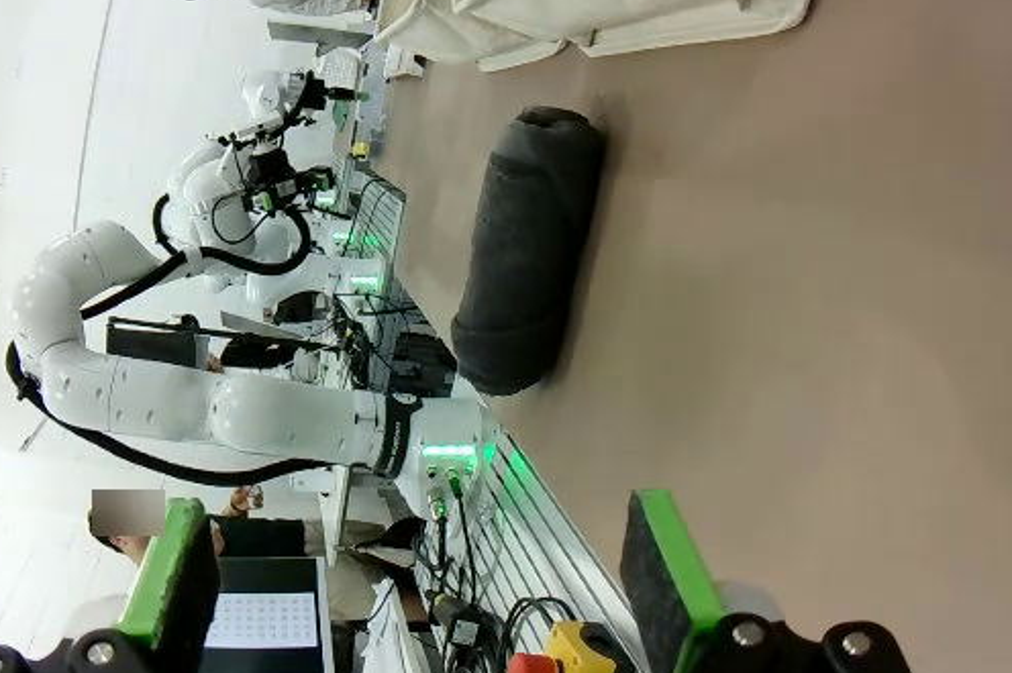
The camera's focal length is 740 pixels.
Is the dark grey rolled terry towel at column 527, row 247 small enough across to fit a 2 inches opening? no
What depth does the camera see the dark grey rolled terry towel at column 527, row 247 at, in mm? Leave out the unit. 506
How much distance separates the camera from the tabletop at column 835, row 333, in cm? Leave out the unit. 28
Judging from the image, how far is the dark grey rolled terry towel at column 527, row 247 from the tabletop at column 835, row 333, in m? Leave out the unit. 0.26
